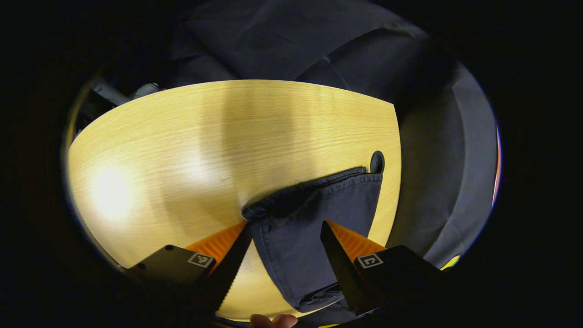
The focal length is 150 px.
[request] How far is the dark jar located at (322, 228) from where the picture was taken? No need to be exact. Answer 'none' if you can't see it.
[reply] none
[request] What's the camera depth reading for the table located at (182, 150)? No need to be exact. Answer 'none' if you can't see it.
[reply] 111mm.
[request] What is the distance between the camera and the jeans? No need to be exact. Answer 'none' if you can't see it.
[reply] 178mm.
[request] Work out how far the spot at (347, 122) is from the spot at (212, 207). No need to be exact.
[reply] 222mm.
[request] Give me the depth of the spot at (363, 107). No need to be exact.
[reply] 223mm.
